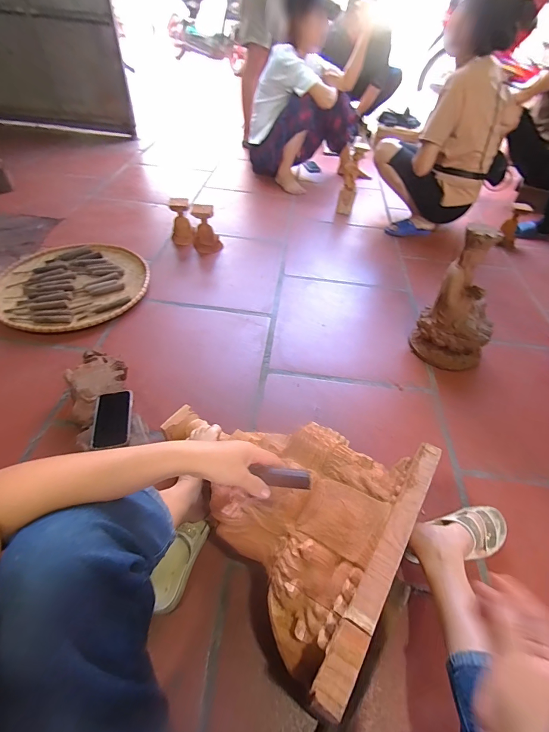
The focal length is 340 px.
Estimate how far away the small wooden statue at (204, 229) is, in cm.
139.0
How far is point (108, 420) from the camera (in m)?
0.754
